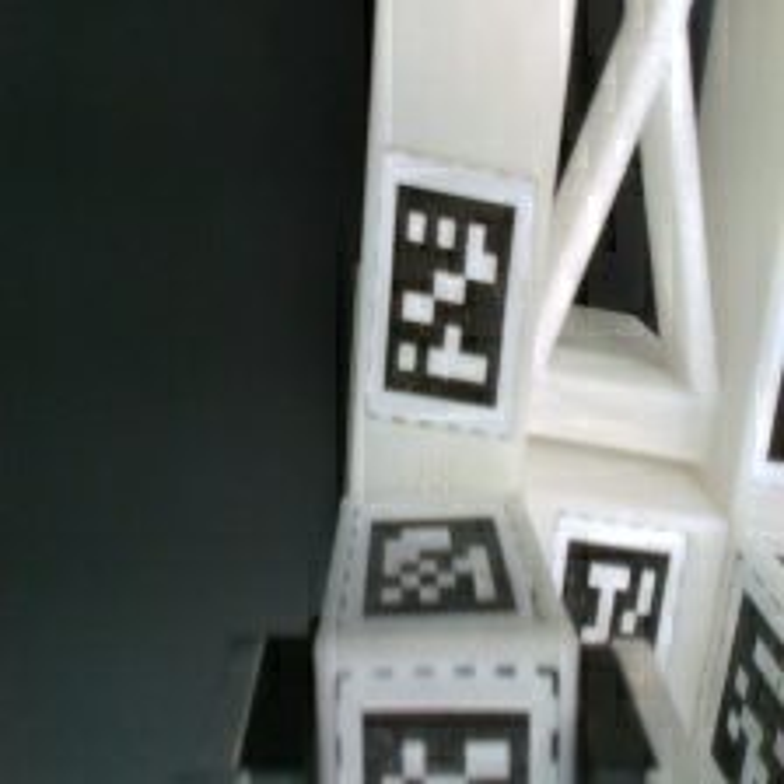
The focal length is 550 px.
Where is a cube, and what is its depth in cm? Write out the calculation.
Location: (446, 645)
Opposite edges: (320, 642), (575, 642)
Size in the image = 575 - 320 = 255 px
Real size ≈ 3.1 cm
Distance from the camera = focal length · real size / size in the image = 550 · 3.1 / 255 = 6.7 cm
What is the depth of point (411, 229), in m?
0.088
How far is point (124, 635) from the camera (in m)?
0.207
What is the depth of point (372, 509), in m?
0.089
